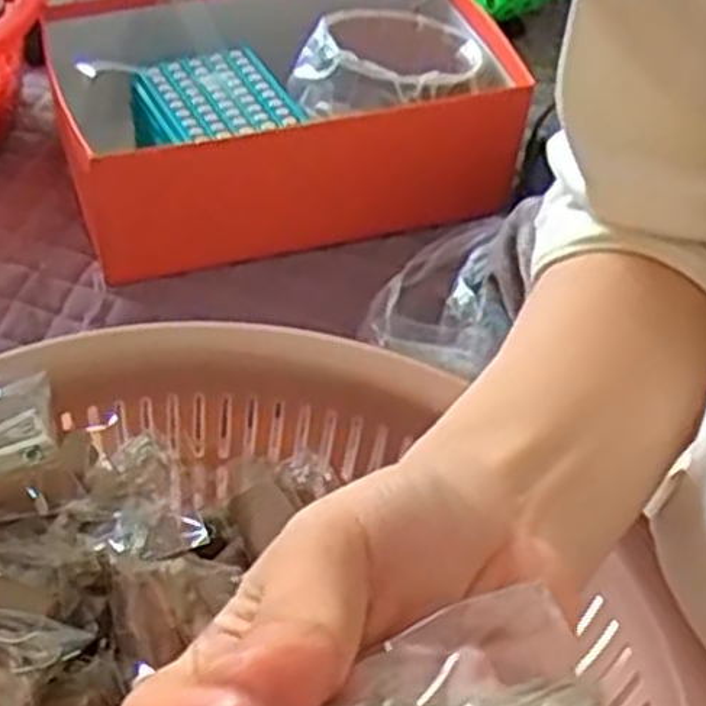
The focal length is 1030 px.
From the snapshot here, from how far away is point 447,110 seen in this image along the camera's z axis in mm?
718

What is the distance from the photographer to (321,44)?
0.754m

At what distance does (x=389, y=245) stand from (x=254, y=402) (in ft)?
1.269

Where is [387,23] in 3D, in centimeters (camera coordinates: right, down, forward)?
(2.1, -23.1, 80.0)

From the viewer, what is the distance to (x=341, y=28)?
30.44 inches

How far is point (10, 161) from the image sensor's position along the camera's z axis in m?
0.794

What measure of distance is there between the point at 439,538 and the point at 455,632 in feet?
0.089

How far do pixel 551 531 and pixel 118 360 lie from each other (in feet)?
0.611

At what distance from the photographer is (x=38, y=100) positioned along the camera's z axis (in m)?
0.862

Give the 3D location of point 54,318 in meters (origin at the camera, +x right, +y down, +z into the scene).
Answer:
(-0.196, -0.023, 0.670)

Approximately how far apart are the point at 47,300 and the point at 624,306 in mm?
457

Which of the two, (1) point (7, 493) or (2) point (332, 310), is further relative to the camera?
(2) point (332, 310)

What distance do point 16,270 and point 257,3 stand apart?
290mm

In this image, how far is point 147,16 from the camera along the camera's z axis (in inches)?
31.00

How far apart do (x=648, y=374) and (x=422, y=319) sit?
1.233 ft

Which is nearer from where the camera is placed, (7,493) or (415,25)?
(7,493)

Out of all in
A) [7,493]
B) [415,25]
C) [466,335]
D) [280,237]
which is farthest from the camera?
[415,25]

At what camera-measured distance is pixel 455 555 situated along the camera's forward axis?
0.211 m

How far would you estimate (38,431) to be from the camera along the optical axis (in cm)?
33.9

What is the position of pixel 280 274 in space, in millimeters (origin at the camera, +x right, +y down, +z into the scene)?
(-52, -53, 738)

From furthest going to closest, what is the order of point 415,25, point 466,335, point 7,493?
point 415,25, point 466,335, point 7,493

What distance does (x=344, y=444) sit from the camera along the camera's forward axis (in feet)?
1.274
